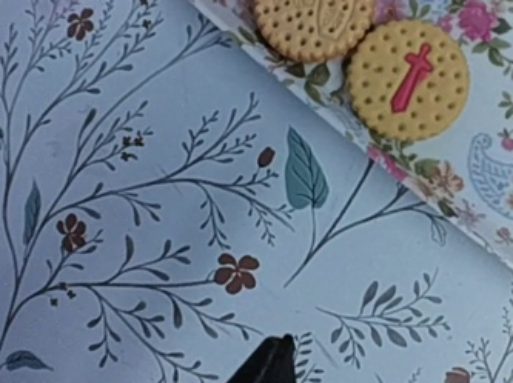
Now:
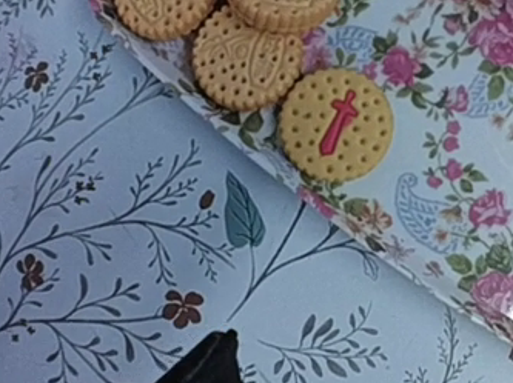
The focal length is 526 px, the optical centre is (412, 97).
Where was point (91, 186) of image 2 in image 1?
[139, 142]
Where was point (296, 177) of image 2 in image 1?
[365, 135]
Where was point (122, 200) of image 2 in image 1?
[173, 157]
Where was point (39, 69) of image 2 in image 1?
[83, 17]
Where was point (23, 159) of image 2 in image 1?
[65, 112]
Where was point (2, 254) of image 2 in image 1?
[41, 214]
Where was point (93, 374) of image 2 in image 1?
[137, 340]
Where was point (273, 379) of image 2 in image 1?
[330, 347]
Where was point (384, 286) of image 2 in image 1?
[451, 253]
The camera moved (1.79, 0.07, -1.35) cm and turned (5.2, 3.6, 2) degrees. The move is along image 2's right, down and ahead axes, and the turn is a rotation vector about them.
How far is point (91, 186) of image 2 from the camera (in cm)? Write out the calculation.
Match in image 1: (139, 142)
Lens distortion: too large to triangulate
Depth ≈ 20.0 cm
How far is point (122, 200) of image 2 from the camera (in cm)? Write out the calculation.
Match in image 1: (173, 157)
Lens distortion: too large to triangulate
Depth ≈ 20.2 cm
